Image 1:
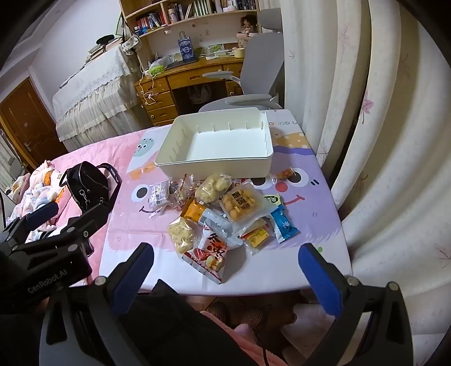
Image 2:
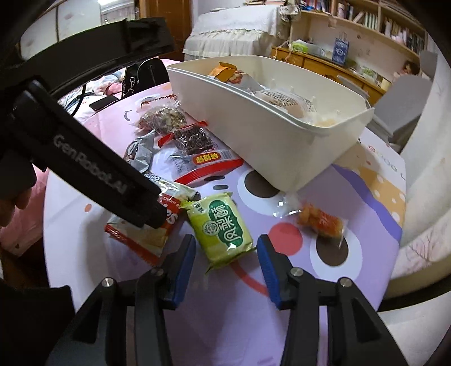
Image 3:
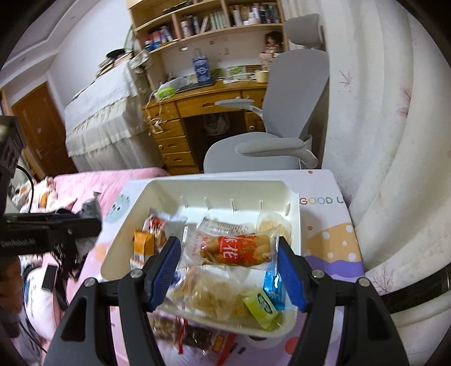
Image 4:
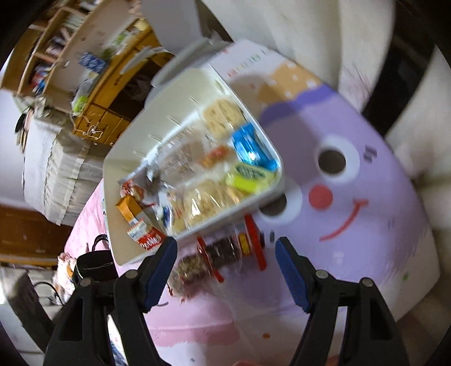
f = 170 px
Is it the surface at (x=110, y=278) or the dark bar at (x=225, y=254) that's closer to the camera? the dark bar at (x=225, y=254)
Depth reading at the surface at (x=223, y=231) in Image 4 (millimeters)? 250 mm
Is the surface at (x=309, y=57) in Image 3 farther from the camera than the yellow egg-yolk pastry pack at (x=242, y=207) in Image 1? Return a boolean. true
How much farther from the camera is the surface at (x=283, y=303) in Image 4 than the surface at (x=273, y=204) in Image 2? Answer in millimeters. 29 mm
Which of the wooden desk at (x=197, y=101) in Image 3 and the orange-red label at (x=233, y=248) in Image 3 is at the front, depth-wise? the orange-red label
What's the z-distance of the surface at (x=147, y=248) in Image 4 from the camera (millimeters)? 277 mm
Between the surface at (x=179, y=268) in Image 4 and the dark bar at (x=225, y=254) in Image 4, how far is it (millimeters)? 79 mm
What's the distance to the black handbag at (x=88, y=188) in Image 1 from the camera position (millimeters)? 600 mm
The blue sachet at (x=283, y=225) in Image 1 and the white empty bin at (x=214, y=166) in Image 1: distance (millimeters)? 219 mm
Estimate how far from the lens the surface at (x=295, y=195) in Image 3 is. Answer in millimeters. 278 mm
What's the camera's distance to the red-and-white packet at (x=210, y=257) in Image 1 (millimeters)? 313 mm
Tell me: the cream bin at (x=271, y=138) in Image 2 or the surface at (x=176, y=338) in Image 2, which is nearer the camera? the surface at (x=176, y=338) in Image 2
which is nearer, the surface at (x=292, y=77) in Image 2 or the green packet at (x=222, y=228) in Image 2 the green packet at (x=222, y=228) in Image 2
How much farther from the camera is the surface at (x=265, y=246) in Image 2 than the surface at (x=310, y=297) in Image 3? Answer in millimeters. 40 mm
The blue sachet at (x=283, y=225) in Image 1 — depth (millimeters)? 358 mm
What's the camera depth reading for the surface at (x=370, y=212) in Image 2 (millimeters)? 163 mm
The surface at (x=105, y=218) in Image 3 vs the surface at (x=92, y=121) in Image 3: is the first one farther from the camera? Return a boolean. false
